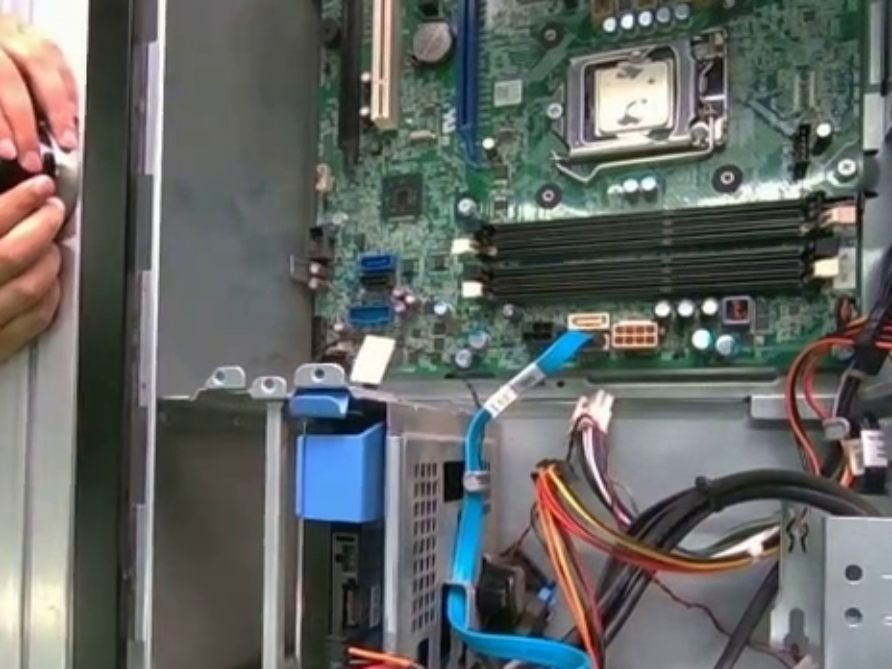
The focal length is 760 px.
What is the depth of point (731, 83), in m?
0.322
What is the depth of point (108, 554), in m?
0.246
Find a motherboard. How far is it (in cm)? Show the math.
Pixel: (612, 148)
Edges: (318, 169), (860, 169)
Size in pixels = 860 − 318 = 542 px
Physical size ≈ 24.4 cm
Depth = focal length × physical size ÷ size in pixels = 760 × 24.4 ÷ 542 = 34.2 cm
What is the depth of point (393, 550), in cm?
23.7
